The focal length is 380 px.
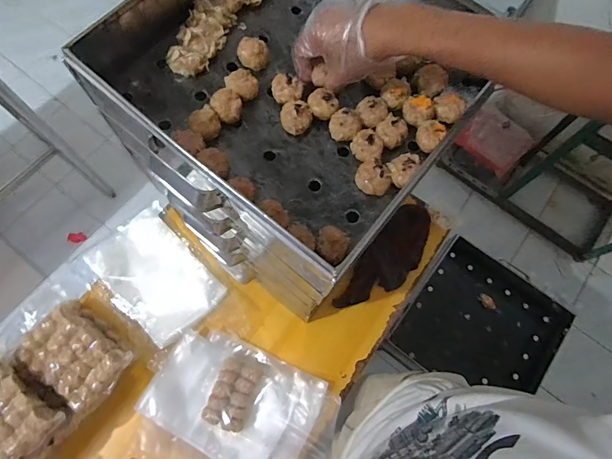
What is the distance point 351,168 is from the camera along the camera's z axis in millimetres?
494

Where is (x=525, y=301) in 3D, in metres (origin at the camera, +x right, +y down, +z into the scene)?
(0.673, 0.219, 1.175)

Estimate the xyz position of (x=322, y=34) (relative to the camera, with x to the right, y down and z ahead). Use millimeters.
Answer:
(18, -218, 429)

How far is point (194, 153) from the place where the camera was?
456 mm

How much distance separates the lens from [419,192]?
1711 millimetres

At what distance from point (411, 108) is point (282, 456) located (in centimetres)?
67.0

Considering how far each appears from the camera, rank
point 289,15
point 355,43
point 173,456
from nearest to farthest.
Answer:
point 355,43 < point 289,15 < point 173,456

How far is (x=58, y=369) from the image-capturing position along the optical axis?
0.70 meters

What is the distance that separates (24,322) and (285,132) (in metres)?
0.63

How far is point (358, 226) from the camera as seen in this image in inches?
18.45

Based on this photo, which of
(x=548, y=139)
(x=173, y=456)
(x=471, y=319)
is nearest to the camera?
(x=173, y=456)

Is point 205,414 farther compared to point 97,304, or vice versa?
point 97,304

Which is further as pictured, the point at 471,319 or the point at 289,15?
the point at 471,319

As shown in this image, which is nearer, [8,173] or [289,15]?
[289,15]

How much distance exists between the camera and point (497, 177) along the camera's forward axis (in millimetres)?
1677

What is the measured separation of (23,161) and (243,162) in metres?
1.81

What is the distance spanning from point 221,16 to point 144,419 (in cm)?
73.8

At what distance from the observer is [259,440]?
75.0 cm

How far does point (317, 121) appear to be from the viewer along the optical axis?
513mm

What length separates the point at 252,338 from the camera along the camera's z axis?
83.8 centimetres

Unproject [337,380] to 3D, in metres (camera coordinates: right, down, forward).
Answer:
(0.066, 0.321, 0.816)

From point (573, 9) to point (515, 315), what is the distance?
0.99 m

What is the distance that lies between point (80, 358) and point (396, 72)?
0.73 meters
